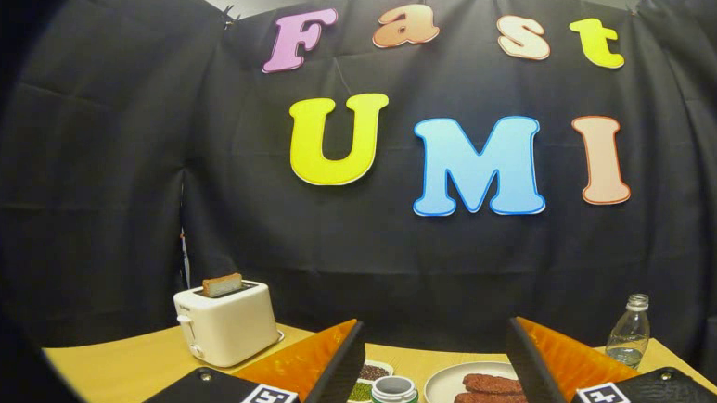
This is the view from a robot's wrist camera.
Input: Please give distance of the toaster @ (226,321) from pixel (538,103). Report lengths in cm. Leave out the unit.
Output: 90.3
Input: I'm wondering how far pixel (560,236) is from pixel (505,133). Report lengths in cm. Leave out the unit.
Output: 32.4
Input: How much distance lies between pixel (243,9) and pixel (441,266), point to point? Report lengths in cm. Leave out the unit.
Output: 148.8
